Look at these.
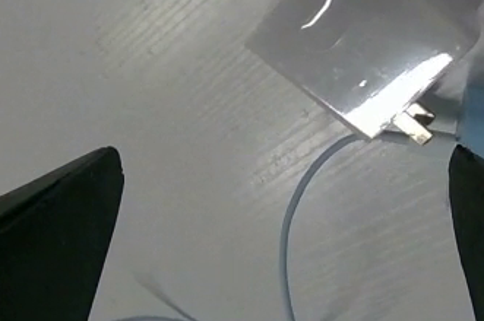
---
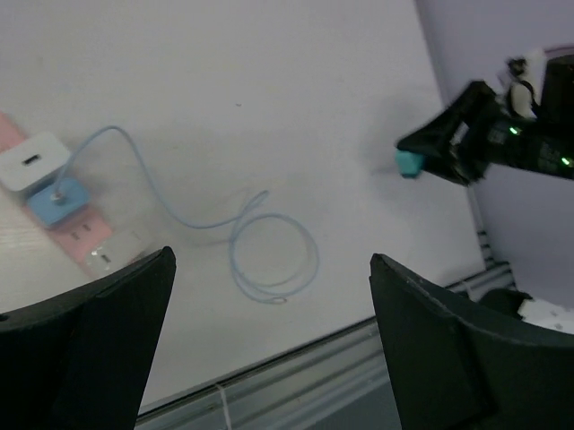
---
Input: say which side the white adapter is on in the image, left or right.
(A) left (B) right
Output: A
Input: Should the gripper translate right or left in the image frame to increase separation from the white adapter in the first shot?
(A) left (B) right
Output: A
